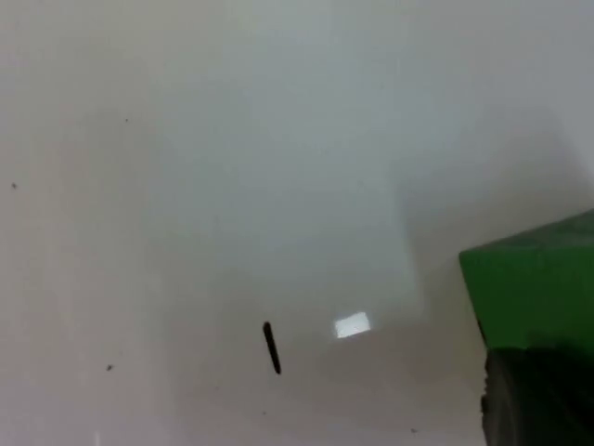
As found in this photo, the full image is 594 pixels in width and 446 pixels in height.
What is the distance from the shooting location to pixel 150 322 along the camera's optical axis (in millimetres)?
136

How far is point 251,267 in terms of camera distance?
14.3 centimetres

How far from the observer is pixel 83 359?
132 mm

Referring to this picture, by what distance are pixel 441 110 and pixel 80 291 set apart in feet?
0.344

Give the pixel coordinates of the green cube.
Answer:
[536, 283]

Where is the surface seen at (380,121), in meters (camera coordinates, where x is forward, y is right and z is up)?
(0.154, 0.021, 0.030)

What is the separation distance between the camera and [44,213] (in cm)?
13.4

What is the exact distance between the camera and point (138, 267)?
137mm

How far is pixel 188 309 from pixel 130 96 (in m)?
0.054

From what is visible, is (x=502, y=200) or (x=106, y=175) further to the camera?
(x=502, y=200)

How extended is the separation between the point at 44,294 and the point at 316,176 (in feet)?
0.233

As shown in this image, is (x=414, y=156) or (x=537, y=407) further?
(x=414, y=156)

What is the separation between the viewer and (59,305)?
0.434 feet

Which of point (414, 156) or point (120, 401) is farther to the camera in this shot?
point (414, 156)

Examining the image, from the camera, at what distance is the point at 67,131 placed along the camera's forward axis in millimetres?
136

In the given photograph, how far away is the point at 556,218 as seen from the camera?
0.531 ft

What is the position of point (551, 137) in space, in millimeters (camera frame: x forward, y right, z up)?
(164, 72, 28)

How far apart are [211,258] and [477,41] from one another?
0.097 m
